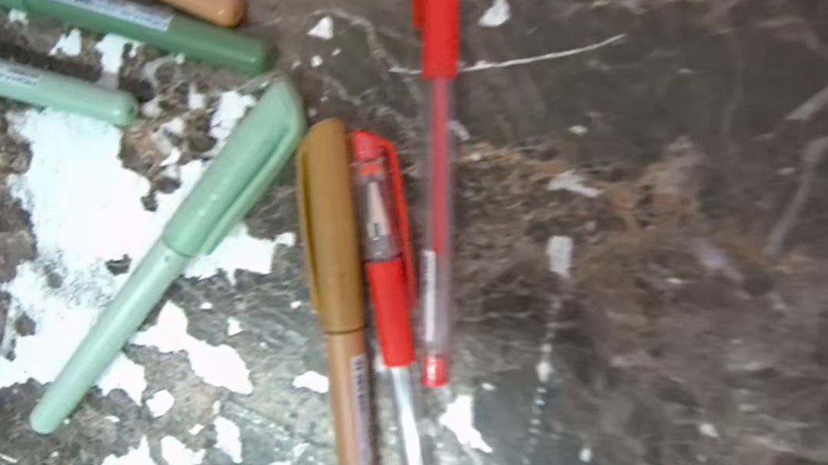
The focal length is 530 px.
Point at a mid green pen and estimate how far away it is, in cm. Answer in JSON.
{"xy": [244, 169], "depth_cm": 15.7}
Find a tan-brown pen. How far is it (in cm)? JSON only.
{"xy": [327, 208], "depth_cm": 15.4}
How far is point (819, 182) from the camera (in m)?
0.143
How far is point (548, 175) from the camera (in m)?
0.154
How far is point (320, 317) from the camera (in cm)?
16.8
